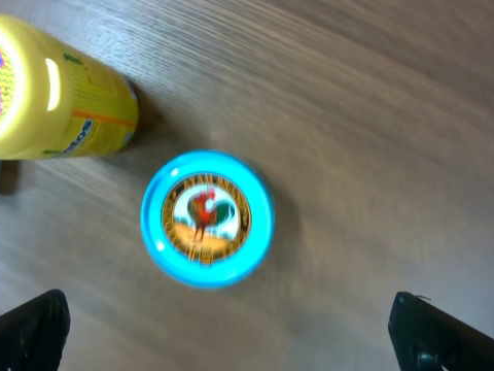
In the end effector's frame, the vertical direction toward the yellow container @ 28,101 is up.
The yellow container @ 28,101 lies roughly 10 cm from the fingertips.
